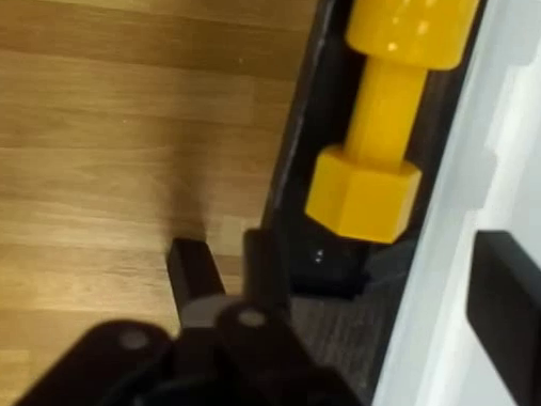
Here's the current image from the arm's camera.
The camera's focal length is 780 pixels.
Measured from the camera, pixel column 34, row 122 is 39.6 centimeters away.
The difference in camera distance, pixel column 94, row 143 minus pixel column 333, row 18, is 21.3 centimeters.
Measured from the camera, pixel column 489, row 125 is 22.3 centimeters away.
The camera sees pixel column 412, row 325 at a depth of 23.5 centimeters.
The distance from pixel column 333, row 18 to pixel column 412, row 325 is 9.5 centimeters.
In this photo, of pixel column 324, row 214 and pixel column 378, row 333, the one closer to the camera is pixel column 324, row 214.
